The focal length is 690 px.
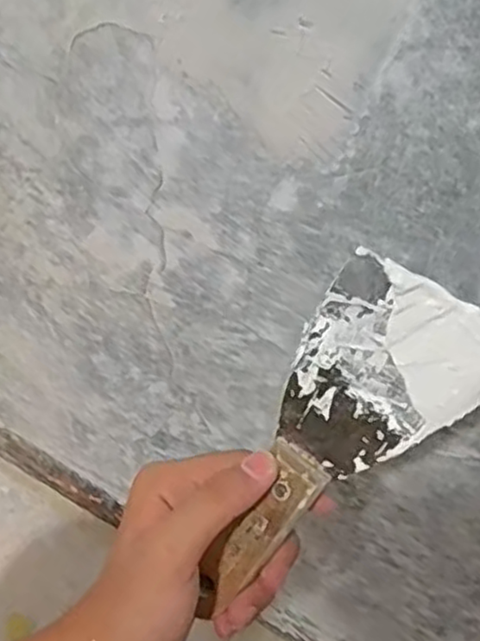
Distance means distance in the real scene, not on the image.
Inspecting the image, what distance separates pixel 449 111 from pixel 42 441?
0.63 m

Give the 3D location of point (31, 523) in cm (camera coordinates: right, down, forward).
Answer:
(-26.0, 25.2, 84.0)

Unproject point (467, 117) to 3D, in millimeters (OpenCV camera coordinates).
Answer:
(87, -78, 275)

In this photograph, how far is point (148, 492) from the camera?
0.34 m

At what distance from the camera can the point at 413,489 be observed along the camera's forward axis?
459 mm

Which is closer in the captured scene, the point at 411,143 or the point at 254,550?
the point at 411,143

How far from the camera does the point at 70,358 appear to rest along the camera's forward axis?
1.909 feet

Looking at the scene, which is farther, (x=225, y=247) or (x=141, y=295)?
(x=141, y=295)

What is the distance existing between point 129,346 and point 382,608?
320 millimetres

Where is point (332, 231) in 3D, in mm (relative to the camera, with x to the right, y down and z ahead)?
(44, -44, 343)

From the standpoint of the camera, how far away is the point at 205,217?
382mm

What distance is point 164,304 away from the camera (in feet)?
1.50

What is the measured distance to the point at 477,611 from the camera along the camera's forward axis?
52.7 centimetres

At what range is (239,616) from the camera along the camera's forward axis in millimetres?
334

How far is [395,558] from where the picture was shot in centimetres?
53.6

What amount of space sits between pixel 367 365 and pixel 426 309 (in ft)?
0.12

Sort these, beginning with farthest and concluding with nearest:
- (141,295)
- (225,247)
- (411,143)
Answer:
(141,295), (225,247), (411,143)

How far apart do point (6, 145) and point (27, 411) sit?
15.27 inches

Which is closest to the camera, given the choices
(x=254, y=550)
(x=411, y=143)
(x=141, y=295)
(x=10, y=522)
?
(x=411, y=143)

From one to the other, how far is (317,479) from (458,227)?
0.417 feet

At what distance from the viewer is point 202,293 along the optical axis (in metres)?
0.43

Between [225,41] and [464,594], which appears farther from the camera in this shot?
[464,594]

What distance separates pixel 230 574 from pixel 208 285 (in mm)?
168
